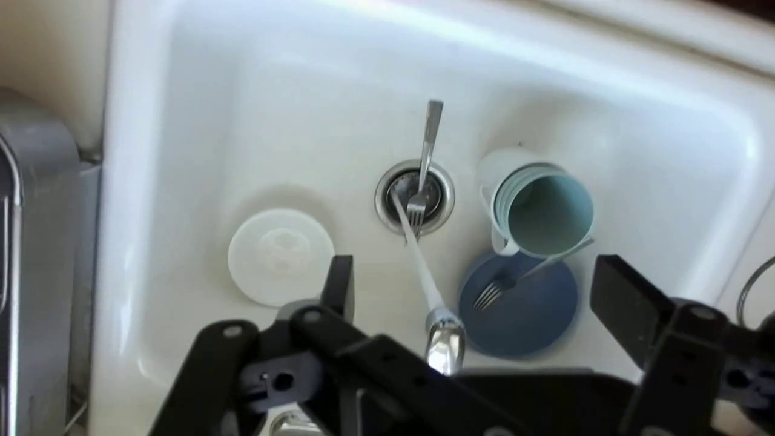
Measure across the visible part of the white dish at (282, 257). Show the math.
Actual size ≈ 14.4 cm
Edge pixels: (262, 304), (295, 210)
Size in pixels = sqrt((295 - 262)^2 + (304 - 210)^2) = 100 px
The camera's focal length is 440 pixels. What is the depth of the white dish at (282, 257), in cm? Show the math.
Depth = focal length * actual size / size in pixels = 440 * 14.4 / 100 = 63.4 cm
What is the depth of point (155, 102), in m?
0.36
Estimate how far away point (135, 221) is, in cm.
39.1
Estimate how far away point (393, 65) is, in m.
0.53
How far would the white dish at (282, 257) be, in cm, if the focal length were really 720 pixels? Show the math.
Depth = focal length * actual size / size in pixels = 720 * 14.4 / 100 = 103.7 cm
